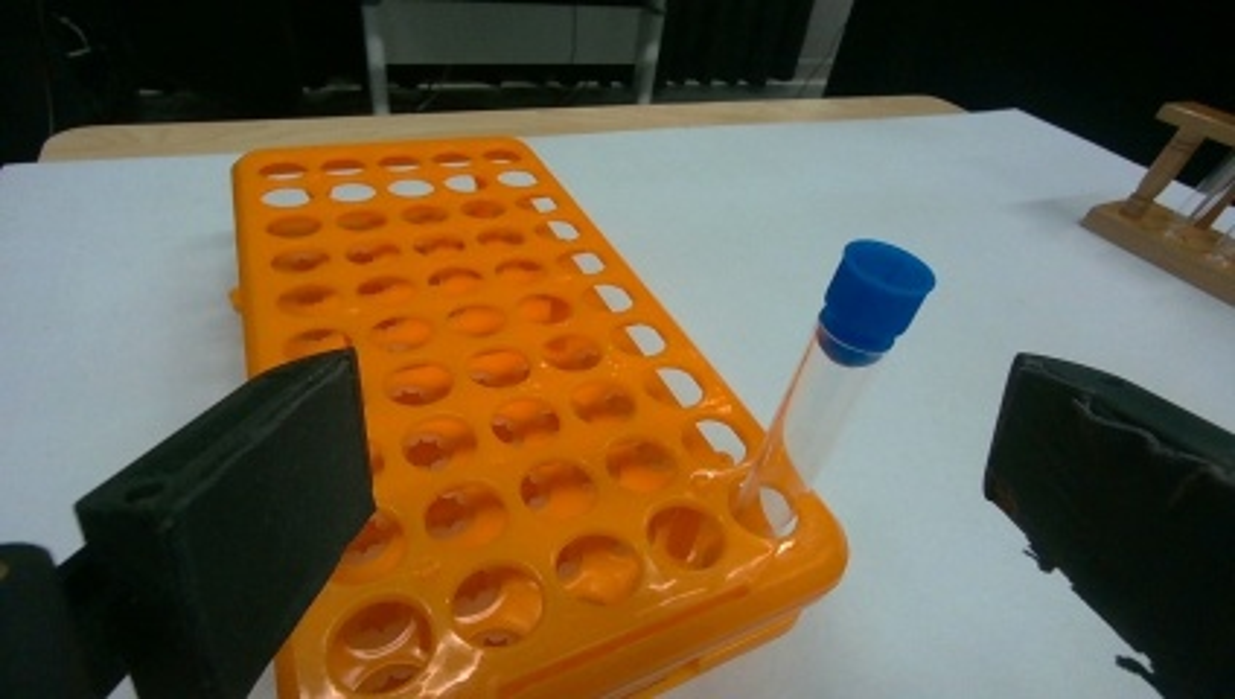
**Question:** To grasp the blue cap, what opening width is needed in mm?
**Answer:** 15 mm

**Question:** Compute the depth of the orange rack in camera coordinates. (in mm)
**Answer:** 135 mm

**Question:** From this vantage point, how far off is the blue cap in mm?
**Answer:** 106 mm

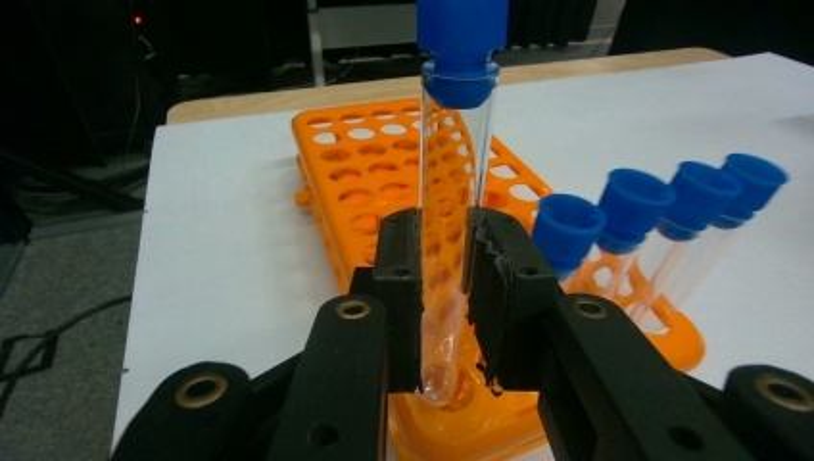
**Question:** Compute the depth of the blue cap at (636,198) in camera coordinates. (in mm)
**Answer:** 103 mm

